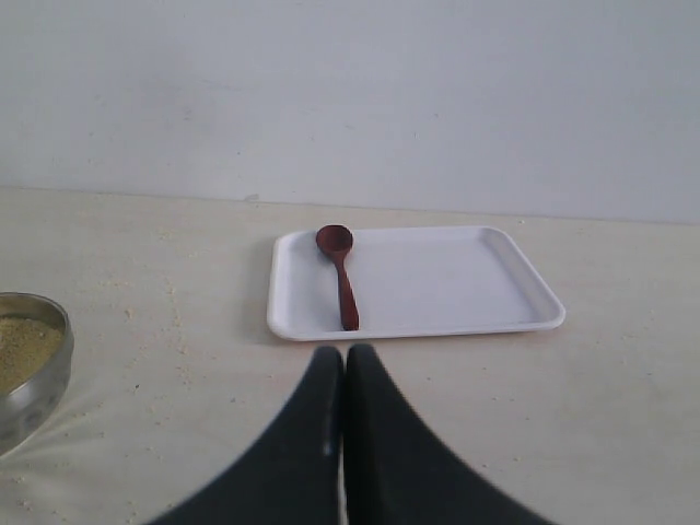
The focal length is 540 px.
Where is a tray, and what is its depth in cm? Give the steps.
Pixel: (438, 284)
Endpoints: (269, 283), (545, 283)
Span in the image = 545 − 269 = 276 px
True span ≈ 26.6 cm
Distance = focal length × true span ÷ span in the image = 540 × 26.6 ÷ 276 = 52.0 cm
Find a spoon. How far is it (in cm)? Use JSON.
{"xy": [341, 275], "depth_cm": 52.9}
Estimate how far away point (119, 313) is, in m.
0.495
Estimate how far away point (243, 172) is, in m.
0.703
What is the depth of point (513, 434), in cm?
37.1
